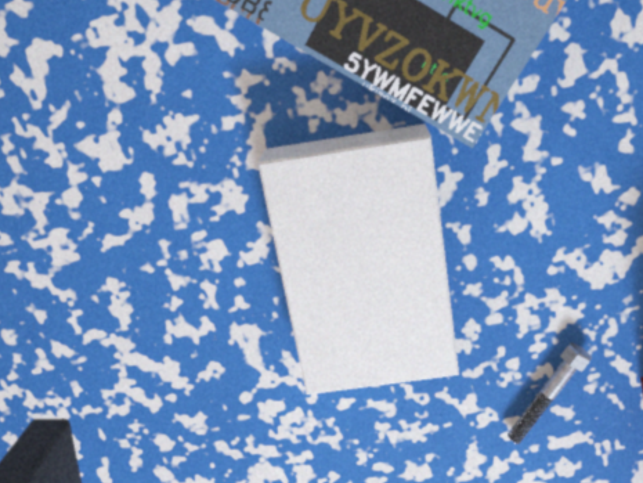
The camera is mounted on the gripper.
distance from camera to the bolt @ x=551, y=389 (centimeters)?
25.6 cm
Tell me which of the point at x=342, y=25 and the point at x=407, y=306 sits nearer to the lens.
the point at x=342, y=25
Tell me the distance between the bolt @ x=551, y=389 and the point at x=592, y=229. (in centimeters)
6.3 cm
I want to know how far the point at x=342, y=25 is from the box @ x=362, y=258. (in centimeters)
7.4 cm
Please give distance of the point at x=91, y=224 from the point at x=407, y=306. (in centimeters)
11.6 cm
